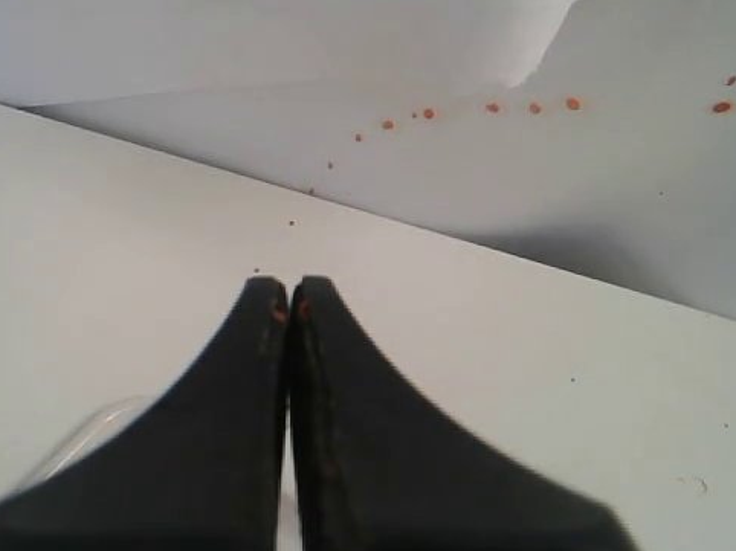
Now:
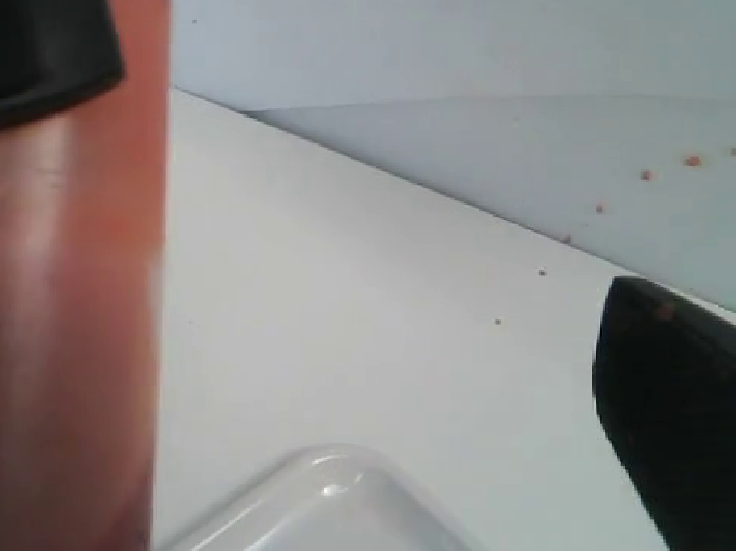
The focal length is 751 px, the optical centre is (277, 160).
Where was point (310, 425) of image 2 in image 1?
[106, 387]
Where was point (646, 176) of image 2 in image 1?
[359, 138]
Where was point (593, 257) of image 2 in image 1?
[331, 203]
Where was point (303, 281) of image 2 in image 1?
[91, 264]
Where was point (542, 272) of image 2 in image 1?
[292, 222]
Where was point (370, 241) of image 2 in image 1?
[149, 218]
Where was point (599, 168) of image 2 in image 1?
[324, 134]
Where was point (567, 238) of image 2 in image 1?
[310, 191]
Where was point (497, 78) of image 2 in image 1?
[237, 68]
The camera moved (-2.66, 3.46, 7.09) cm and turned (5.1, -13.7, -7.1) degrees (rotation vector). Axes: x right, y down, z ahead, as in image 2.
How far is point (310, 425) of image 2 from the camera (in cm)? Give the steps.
In image 1: (106, 387)
Lens distortion: small
Without the rotation = (106, 387) rotated by (-5.1, 13.7, 7.1) degrees = (255, 442)
Shift in x = 255 - 310 = -55 px
Pixels from centre = 255 - 277 = -22 px
Depth = (focal length * move right - pixels from centre * move ahead) / shift = (751 * (-2.66) - (-22) * 7.09) / (-55) = (-1997.66 - (-155.98)) / (-55) = -1841.68 / (-55) = 33.5 cm
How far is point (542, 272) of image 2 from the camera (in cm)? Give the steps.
In image 1: (292, 222)
Lens distortion: small
Without the rotation = (292, 222) rotated by (-5.1, 13.7, 7.1) degrees = (464, 306)
Shift in x = 464 - 542 = -78 px
Pixels from centre = 464 - 277 = 187 px
Depth = (focal length * move right - pixels from centre * move ahead) / shift = (751 * (-2.66) - 187 * 7.09) / (-78) = (-1997.66 - 1325.83) / (-78) = -3323.49 / (-78) = 42.6 cm
